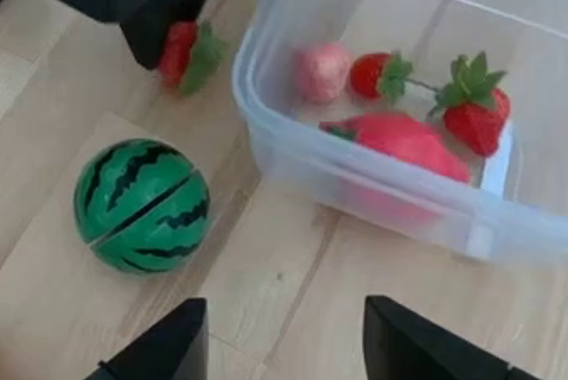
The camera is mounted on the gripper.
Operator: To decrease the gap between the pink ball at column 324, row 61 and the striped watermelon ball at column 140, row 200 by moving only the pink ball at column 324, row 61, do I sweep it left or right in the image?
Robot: Left.
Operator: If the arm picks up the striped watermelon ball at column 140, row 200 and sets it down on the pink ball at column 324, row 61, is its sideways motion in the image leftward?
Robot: No.
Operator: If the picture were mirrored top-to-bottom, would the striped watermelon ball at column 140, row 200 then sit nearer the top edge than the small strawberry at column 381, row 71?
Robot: Yes.
